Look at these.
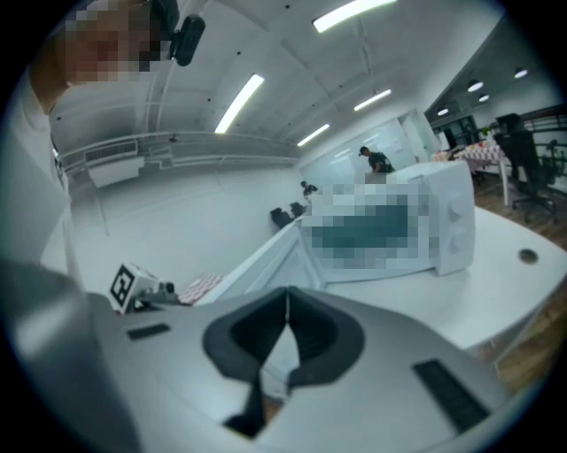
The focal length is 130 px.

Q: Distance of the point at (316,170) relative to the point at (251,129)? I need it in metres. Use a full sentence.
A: The distance of the point at (251,129) from the point at (316,170) is about 3.10 m.
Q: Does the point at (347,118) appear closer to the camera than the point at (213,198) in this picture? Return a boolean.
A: false
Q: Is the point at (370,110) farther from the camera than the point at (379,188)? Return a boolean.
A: true
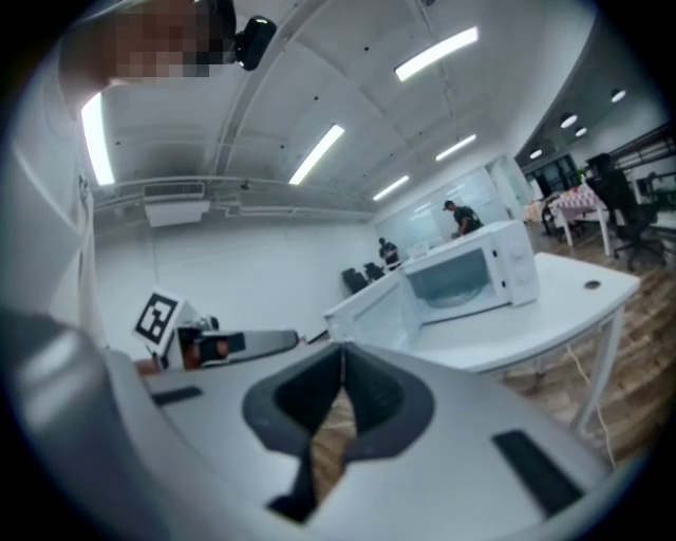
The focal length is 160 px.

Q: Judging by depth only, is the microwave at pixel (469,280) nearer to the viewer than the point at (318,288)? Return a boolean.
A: true
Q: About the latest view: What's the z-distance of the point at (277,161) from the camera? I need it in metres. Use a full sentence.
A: Seen from the camera, the point at (277,161) lies at a depth of 2.86 m.
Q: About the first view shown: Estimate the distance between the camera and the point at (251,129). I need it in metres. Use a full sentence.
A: Looking through the camera, the point at (251,129) is about 3.70 m away.
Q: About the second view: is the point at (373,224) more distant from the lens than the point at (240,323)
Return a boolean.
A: true
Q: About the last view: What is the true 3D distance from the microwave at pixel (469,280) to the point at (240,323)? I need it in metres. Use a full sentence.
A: The estimated distance from the point at (240,323) to the microwave at pixel (469,280) is 3.11 m.
